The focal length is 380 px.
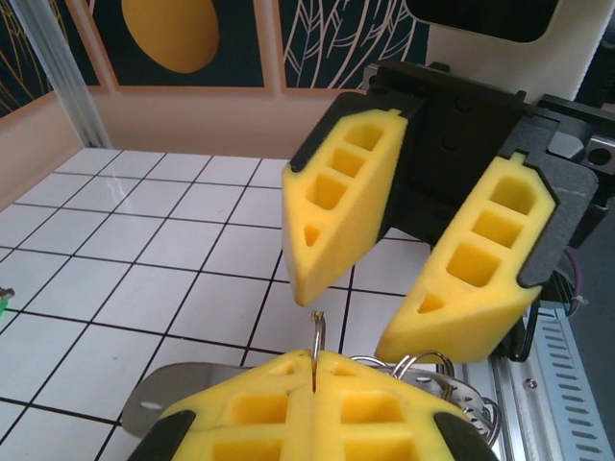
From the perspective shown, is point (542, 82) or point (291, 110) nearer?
point (542, 82)

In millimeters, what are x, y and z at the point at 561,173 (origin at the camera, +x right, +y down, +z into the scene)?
(70, -16, 103)

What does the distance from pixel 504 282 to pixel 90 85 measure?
0.900m

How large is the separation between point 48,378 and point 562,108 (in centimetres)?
49.4

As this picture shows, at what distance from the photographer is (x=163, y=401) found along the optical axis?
1.216ft

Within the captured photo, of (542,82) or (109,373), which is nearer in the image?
(542,82)

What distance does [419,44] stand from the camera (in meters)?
0.601

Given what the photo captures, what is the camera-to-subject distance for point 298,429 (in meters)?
0.060

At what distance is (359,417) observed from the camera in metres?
0.074

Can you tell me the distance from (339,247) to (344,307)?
346 mm

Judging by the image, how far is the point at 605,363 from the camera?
37.7 cm

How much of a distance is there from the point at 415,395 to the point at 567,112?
0.107m

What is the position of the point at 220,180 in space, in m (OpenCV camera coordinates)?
(-0.151, -0.093, 0.673)

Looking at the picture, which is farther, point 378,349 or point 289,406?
point 378,349

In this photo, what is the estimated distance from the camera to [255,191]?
2.093ft

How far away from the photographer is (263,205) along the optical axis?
608mm

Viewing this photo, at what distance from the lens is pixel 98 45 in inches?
28.22
